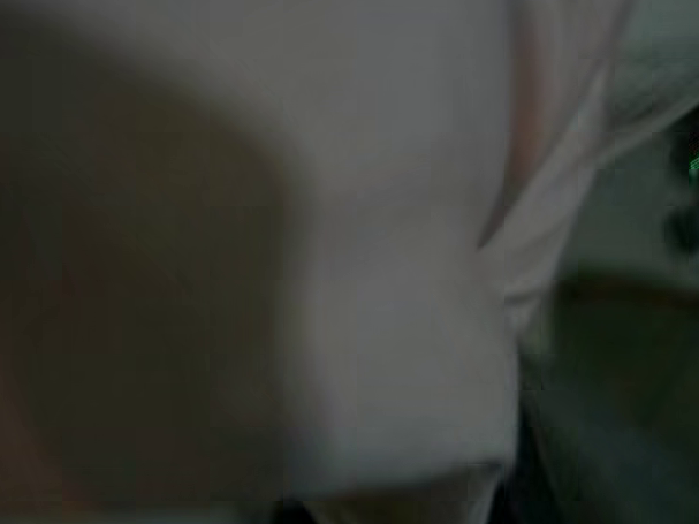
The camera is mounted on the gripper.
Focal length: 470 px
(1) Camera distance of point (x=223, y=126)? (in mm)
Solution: It's 71mm away.
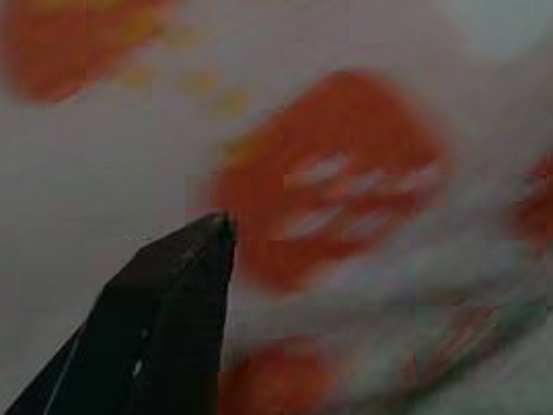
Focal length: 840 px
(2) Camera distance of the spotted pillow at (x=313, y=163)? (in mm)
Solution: It's 147mm away.
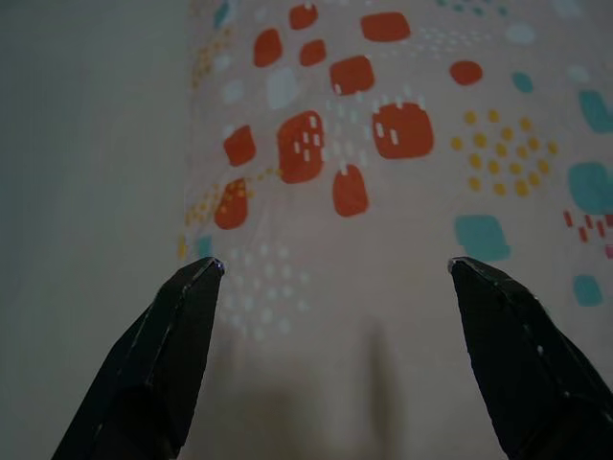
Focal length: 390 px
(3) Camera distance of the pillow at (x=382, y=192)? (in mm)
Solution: It's 218mm away.
